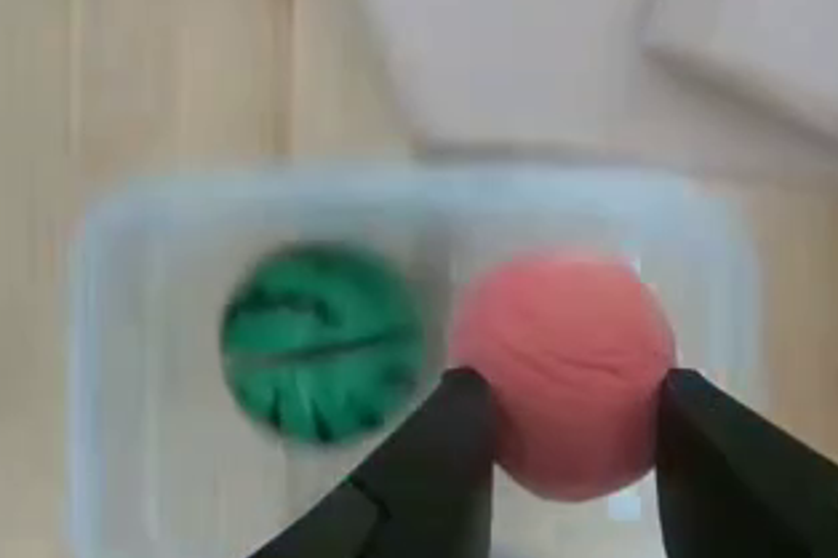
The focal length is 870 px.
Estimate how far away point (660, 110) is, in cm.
26.6
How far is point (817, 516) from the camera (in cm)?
6.9
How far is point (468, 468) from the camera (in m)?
0.078
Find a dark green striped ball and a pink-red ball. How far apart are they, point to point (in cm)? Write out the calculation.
Dark green striped ball: pixel (318, 337), depth ≈ 23.1 cm
Pink-red ball: pixel (567, 372), depth ≈ 10.3 cm
Gap across the image ≈ 5.7 cm
Depth gap = 23.1 − 10.3 = 12.8 cm
Straight-line distance = √(gap across the image² + depth gap²) = √(5.7² + 12.8²) = 14.0 cm
